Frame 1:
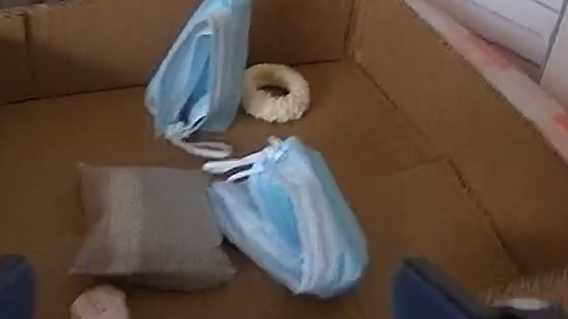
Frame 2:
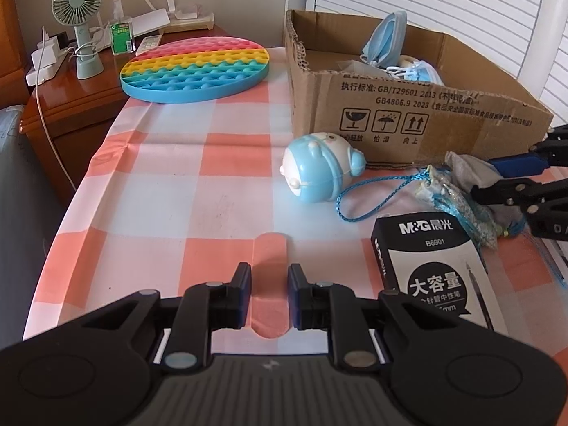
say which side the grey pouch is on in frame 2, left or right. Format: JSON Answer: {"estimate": "right"}
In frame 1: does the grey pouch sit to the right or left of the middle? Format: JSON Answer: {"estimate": "left"}
